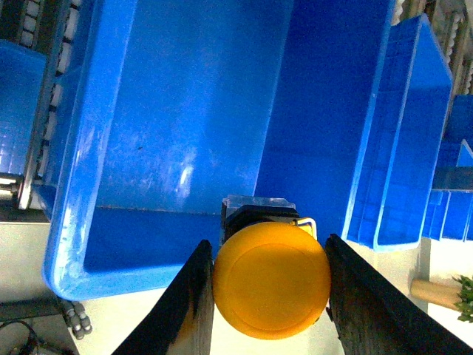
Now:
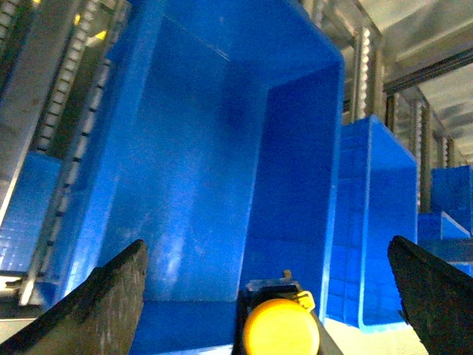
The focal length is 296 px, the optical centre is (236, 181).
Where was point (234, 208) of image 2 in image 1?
[252, 119]
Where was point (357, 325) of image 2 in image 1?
[370, 245]
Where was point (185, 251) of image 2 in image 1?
[198, 161]
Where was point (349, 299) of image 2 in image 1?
[365, 220]
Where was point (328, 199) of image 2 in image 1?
[364, 110]
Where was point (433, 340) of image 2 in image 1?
on the gripper
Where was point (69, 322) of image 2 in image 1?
on the gripper
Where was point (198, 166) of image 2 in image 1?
[214, 64]
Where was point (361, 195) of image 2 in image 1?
[394, 112]
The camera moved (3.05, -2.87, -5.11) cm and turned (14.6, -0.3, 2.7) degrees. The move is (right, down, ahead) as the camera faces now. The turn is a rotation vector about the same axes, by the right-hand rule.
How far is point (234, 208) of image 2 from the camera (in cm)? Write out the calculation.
Match in image 1: (252, 119)
Lens distortion: small
Without the rotation = (252, 119) rotated by (-14.6, 0.3, -2.7) degrees = (252, 195)
Shift in x = 252 − 234 = 18 px
Pixels from centre = 252 − 236 = 16 px
Depth = (focal length × move right − pixels from centre × move ahead) ÷ shift = (296 × 3.05 − 16 × (-5.11)) ÷ 18 = (902.8 − (-81.76)) ÷ 18 = 984.56 ÷ 18 = 54.7 cm
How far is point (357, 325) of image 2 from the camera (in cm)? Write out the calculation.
Match in image 1: (370, 245)
Lens distortion: small
Without the rotation = (370, 245) rotated by (-14.6, 0.3, -2.7) degrees = (389, 323)
Shift in x = 389 − 357 = 32 px
Pixels from centre = 389 − 236 = 153 px
Depth = (focal length × move right − pixels from centre × move ahead) ÷ shift = (296 × 3.05 − 153 × (-5.11)) ÷ 32 = (902.8 − (-781.83)) ÷ 32 = 1684.63 ÷ 32 = 52.6 cm
